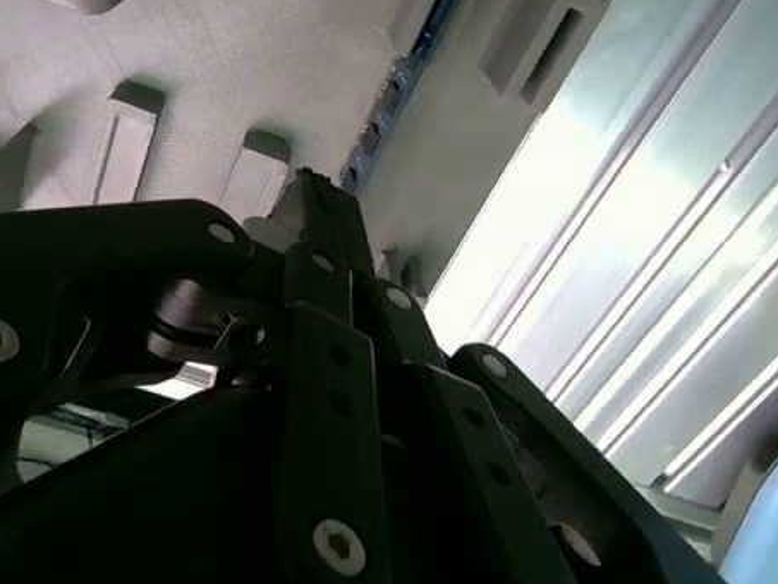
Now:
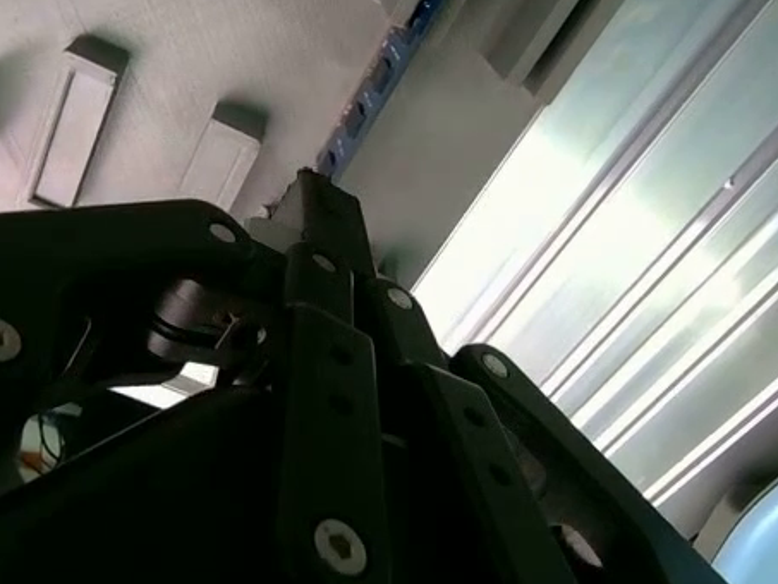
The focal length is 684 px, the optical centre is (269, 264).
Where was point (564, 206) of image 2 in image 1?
[570, 200]
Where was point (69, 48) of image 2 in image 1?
[113, 96]
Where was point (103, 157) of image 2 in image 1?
[148, 187]
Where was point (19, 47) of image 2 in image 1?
[68, 96]
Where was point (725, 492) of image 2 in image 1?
[750, 456]
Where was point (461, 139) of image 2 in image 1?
[469, 147]
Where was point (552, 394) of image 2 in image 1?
[575, 374]
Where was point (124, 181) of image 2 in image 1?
hidden
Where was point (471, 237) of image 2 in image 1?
[486, 235]
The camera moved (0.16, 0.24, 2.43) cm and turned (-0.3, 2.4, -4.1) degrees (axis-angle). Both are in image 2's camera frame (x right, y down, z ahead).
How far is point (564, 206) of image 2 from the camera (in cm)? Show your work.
Match in image 1: (570, 200)
Lens distortion: small
With the camera's turn undone = (570, 200) rotated by (0.3, -2.4, 4.1) degrees = (540, 218)
Disparity in x = 540 - 564 = -24 px
Pixels from centre = 540 - 269 = 271 px
Depth = (focal length * move right - pixels from centre * move ahead) / disparity = (684 * 0.16 - 271 * 2.43) / (-24) = (109.44 - 658.53) / (-24) = -549.09 / (-24) = 22.9 cm
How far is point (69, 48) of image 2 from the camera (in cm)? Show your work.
Match in image 1: (113, 96)
Lens distortion: small
With the camera's turn undone = (113, 96) rotated by (0.3, -2.4, 4.1) degrees = (95, 79)
Disparity in y = 79 - 48 = 31 px
Pixels from centre = 79 - 264 = -185 px
Depth = (focal length * move down - pixels from centre * move ahead) / disparity = (684 * 0.24 - (-185) * 2.43) / 31 = (164.16 - (-449.55)) / 31 = 613.71 / 31 = 19.8 cm
